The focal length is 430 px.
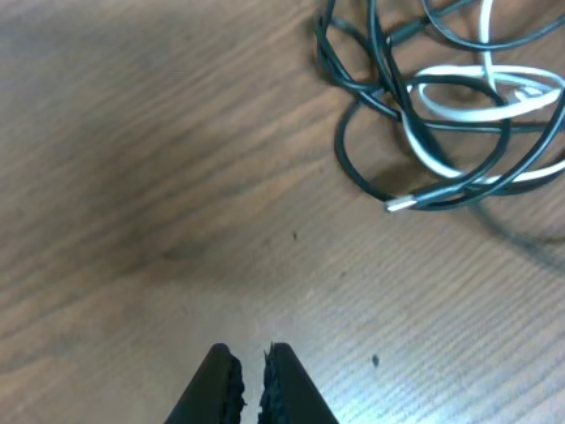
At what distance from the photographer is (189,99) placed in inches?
9.79

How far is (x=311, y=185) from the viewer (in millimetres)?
239

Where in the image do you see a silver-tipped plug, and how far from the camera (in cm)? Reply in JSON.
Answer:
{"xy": [396, 202], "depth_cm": 23.6}

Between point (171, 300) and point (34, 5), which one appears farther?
point (34, 5)

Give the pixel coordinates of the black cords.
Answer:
(368, 102)

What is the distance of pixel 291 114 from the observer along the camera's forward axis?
0.248 m

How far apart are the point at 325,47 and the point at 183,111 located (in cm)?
9.3

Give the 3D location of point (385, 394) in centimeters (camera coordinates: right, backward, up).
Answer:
(5.2, -21.6, -9.3)

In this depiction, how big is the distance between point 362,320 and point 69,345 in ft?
0.509

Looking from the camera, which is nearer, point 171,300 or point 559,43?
point 171,300

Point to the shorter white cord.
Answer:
[488, 73]

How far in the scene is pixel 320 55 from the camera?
0.257 m

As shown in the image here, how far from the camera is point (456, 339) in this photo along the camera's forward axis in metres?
0.224

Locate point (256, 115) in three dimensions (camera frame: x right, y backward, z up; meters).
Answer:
(-0.016, -0.248, 0.056)

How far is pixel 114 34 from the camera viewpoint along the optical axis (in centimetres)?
25.7

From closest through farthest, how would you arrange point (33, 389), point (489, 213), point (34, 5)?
point (33, 389)
point (489, 213)
point (34, 5)

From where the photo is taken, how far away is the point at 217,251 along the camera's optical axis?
0.753 ft

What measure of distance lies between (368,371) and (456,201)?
102 mm

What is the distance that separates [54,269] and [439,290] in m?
0.209

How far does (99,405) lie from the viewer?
0.689 ft
